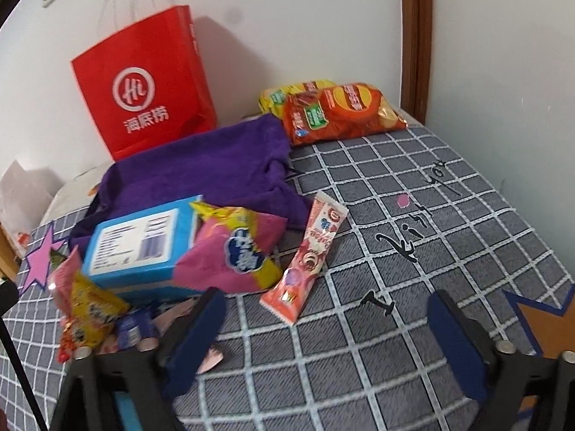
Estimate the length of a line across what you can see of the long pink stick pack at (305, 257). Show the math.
Physical size ≈ 12.2 cm
Endpoints: (275, 314), (336, 201)
Size in the image = sqrt((336 - 275)^2 + (314 - 201)^2) = 128 px
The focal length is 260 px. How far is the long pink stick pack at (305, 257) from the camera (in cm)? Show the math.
Depth = focal length * physical size / size in the image = 260 * 12.2 / 128 = 24.8 cm
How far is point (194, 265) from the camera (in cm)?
17.0
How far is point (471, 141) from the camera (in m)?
0.483
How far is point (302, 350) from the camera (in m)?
0.192
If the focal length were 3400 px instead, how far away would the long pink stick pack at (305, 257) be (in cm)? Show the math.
Depth = focal length * physical size / size in the image = 3400 * 12.2 / 128 = 324.1 cm
